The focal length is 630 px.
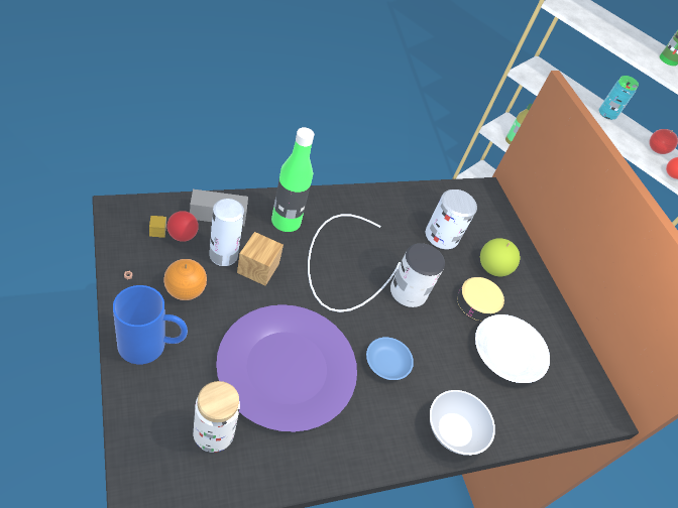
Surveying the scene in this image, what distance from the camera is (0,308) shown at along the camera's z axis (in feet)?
5.832

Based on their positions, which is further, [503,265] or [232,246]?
[503,265]

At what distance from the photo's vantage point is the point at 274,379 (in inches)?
40.88

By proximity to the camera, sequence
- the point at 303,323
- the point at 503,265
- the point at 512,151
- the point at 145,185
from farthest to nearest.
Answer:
the point at 145,185
the point at 512,151
the point at 503,265
the point at 303,323

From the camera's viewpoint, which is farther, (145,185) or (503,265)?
(145,185)

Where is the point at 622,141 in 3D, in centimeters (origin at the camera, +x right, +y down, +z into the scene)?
(90.5, -36.0, 202.5)

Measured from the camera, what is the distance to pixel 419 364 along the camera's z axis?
1121mm

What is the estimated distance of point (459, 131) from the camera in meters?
2.747

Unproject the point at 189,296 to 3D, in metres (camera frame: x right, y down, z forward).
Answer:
(-0.256, 0.073, 1.069)

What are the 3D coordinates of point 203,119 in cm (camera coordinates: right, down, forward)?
(-53.1, -52.7, 245.1)

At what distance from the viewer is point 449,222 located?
4.083 ft

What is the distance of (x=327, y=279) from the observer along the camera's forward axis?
119.6cm

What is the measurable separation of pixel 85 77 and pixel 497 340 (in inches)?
79.19

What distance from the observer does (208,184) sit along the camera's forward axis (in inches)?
88.26

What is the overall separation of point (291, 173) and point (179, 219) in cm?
22.0

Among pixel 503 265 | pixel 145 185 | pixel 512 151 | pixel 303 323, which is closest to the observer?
pixel 303 323

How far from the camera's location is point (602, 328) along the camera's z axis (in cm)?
119.5

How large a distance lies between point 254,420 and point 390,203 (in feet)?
1.927

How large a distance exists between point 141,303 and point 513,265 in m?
0.706

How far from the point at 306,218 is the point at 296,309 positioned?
0.237 metres

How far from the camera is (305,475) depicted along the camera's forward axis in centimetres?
95.4

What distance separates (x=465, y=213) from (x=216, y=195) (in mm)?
485
